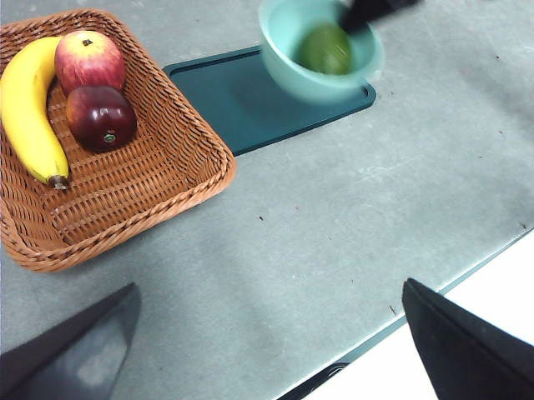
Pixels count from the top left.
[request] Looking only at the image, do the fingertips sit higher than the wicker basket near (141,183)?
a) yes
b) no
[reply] b
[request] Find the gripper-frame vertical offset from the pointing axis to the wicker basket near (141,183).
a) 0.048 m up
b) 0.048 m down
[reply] b
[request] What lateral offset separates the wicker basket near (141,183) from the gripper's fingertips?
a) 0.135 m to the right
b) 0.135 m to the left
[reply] b
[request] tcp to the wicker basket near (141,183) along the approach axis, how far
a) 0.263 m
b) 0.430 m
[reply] a
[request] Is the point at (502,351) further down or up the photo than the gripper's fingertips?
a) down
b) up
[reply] a
